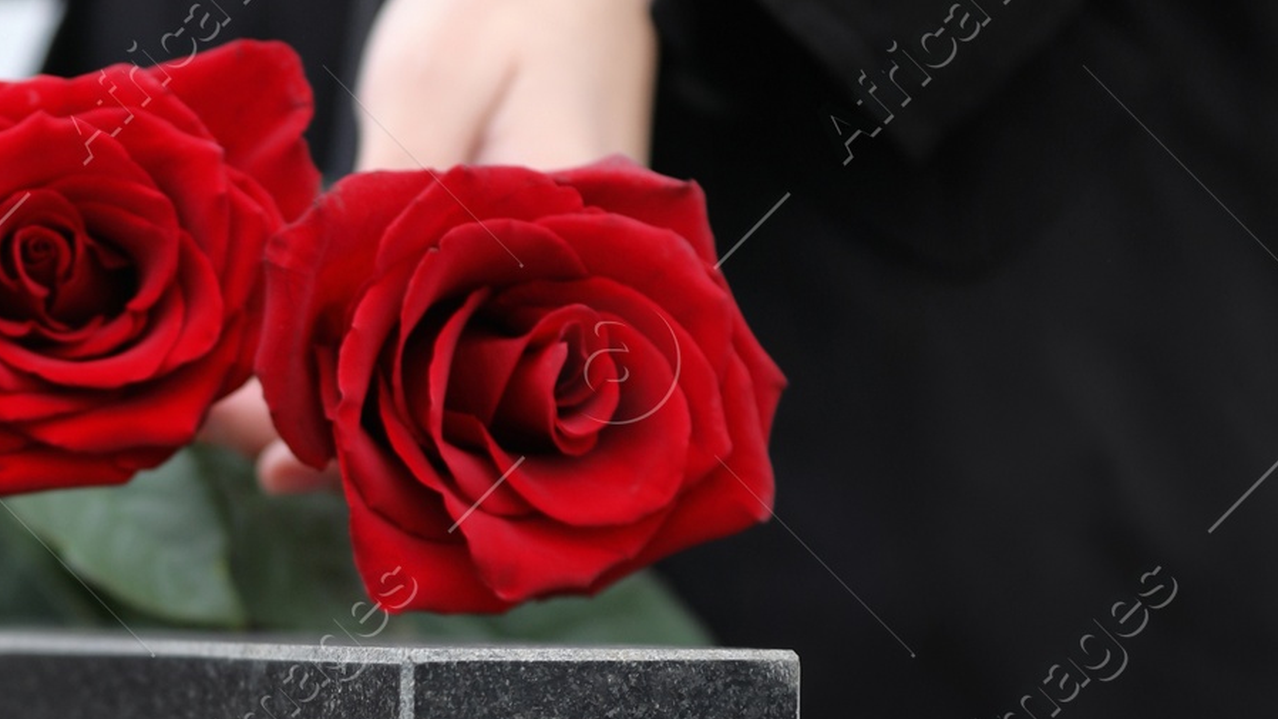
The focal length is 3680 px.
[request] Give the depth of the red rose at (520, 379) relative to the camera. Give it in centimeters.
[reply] 47.9 cm.
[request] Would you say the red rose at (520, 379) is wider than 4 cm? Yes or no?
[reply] Yes.
